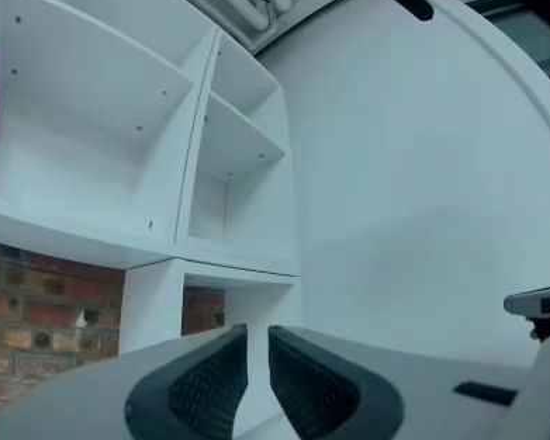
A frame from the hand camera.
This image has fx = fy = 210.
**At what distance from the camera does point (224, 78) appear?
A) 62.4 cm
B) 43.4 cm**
A) 62.4 cm

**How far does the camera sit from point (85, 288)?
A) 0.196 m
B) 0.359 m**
B) 0.359 m

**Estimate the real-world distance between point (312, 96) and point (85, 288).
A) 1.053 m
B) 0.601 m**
A) 1.053 m

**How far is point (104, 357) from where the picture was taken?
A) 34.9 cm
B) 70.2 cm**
A) 34.9 cm

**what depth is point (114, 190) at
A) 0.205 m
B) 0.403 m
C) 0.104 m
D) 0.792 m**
B) 0.403 m

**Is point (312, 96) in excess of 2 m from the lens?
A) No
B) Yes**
A) No

